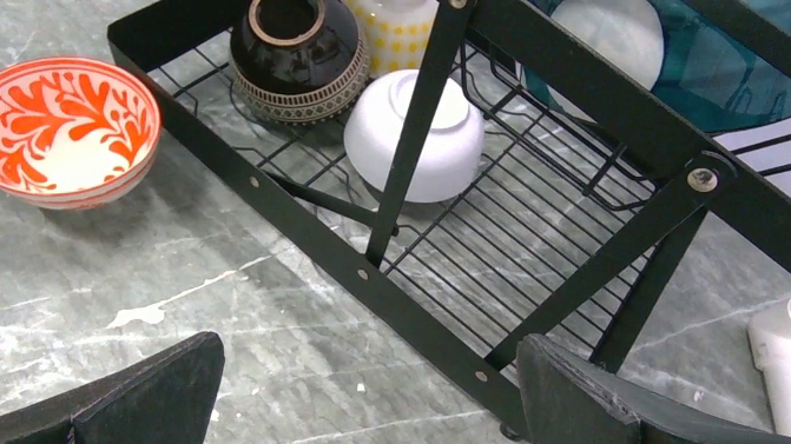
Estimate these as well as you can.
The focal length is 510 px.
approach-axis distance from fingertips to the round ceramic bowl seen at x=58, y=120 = 23.3 centimeters
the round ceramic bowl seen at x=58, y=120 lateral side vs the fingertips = Left
